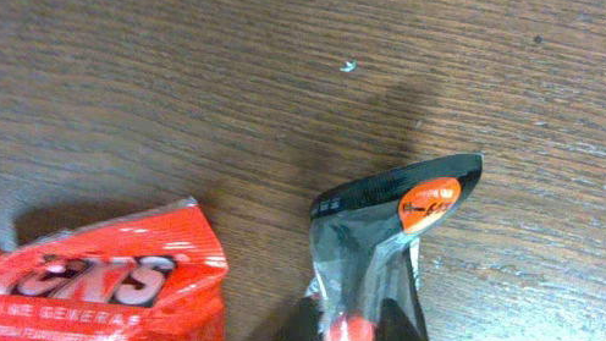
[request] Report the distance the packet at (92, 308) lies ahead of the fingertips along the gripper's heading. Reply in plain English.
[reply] Still 0.7 inches.
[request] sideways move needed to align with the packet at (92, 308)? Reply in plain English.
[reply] I'd say 3.0 inches to the left.
